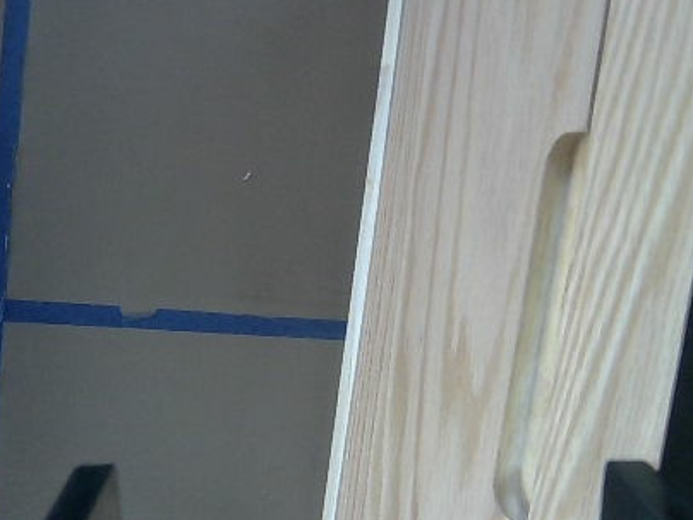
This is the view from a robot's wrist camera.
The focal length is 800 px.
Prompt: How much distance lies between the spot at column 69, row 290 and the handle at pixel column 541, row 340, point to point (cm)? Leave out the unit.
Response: 20.6

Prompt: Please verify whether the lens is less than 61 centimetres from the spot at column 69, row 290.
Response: Yes.

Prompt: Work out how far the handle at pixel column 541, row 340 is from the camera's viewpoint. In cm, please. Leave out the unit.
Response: 24.7

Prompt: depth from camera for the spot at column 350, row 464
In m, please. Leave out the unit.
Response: 0.376

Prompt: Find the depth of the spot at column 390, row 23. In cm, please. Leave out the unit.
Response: 38.0

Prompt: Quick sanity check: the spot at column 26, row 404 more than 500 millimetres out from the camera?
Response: No.

